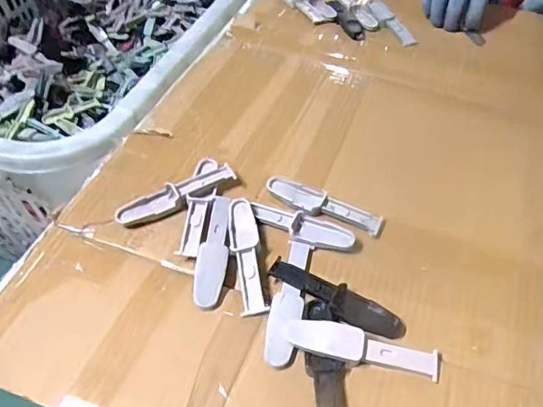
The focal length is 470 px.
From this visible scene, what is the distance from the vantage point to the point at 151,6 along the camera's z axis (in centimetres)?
112.5

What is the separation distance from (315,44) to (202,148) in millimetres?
222

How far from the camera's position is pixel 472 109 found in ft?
1.67

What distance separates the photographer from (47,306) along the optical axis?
0.35 meters

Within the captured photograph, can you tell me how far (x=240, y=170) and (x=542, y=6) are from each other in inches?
23.02

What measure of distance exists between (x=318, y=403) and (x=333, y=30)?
0.46 meters

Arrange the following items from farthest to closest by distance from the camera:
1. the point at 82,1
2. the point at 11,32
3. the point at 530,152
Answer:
the point at 82,1 > the point at 11,32 > the point at 530,152

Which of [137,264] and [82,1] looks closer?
[137,264]

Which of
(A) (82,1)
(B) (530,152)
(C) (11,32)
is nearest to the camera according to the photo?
(B) (530,152)

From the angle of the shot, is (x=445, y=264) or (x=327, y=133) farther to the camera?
(x=327, y=133)

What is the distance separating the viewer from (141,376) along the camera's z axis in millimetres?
310

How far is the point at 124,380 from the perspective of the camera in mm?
309

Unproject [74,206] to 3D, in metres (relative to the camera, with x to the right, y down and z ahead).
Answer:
(-0.167, 0.002, 0.409)

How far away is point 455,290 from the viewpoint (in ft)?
1.17

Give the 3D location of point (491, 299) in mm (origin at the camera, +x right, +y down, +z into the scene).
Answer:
(170, 74, 352)

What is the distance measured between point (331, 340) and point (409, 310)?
2.87 inches

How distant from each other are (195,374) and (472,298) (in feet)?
0.69

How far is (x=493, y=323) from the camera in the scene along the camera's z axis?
0.34 m

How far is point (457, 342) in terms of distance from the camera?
32.8cm

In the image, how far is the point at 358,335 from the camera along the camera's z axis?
0.31m

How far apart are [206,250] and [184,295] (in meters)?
0.04

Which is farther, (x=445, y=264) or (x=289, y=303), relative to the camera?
(x=445, y=264)

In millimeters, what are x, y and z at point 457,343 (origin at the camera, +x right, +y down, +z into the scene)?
(133, 100, 327)
